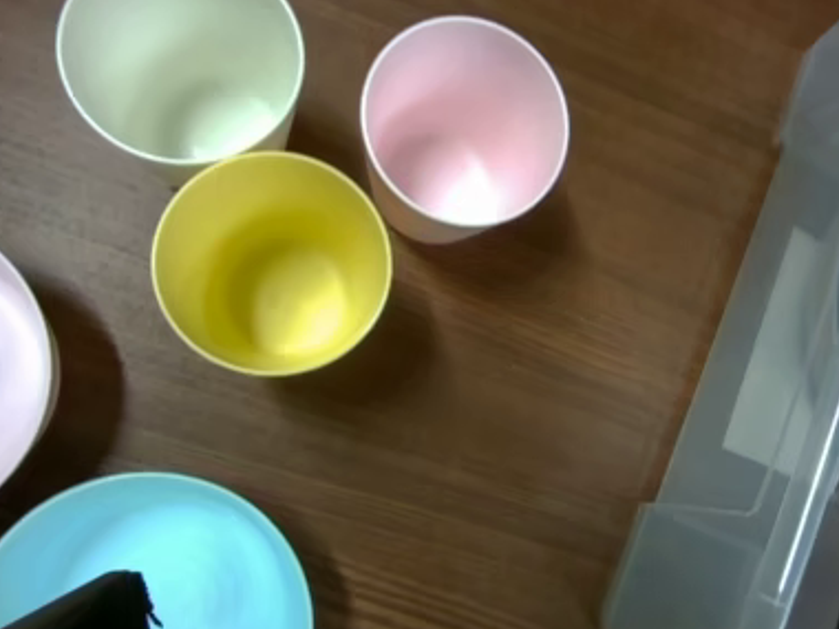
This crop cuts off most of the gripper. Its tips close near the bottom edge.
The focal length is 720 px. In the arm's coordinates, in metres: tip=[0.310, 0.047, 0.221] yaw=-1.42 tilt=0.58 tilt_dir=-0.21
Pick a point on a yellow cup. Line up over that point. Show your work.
Yellow cup: at (272, 261)
Going straight down, the gripper lands at: (378, 470)
Gap right in the picture ≈ -0.049 m
Gap up in the picture ≈ 0.091 m
Picture right, in the arm's axes = (cos(yaw), sin(yaw)) = (cos(-1.42), sin(-1.42)) = (0.150, -0.989)
Picture up, in the arm's axes = (-sin(yaw), cos(yaw)) = (0.989, 0.150)
Move = gap right × picture right + gap up × picture up = -0.049 × (0.150, -0.989) + 0.091 × (0.989, 0.150) = (0.083, 0.062) m
Goal = tip + move = (0.310, 0.047) + (0.083, 0.062) = (0.393, 0.109) m
Length of the move = √(0.083² + 0.062²) = 0.104 m
Lined up before the move (within 0.02 m)? 0.104 ≥ 0.02, so no
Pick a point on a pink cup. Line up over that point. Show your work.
Pink cup: at (464, 120)
Going straight down, the gripper lands at: (378, 470)
Gap right in the picture ≈ 0.033 m
Gap up in the picture ≈ 0.158 m
Picture right, in the arm's axes = (cos(yaw), sin(yaw)) = (cos(-1.42), sin(-1.42)) = (0.150, -0.989)
Picture up, in the arm's axes = (-sin(yaw), cos(yaw)) = (0.989, 0.150)
Move = gap right × picture right + gap up × picture up = 0.033 × (0.150, -0.989) + 0.158 × (0.989, 0.150) = (0.161, -0.009) m
Goal = tip + move = (0.310, 0.047) + (0.161, -0.009) = (0.471, 0.038) m
Length of the move = √(0.161² + (-0.009)²) = 0.161 m
Lined up before the move (within 0.02 m)? 0.161 ≥ 0.02, so no
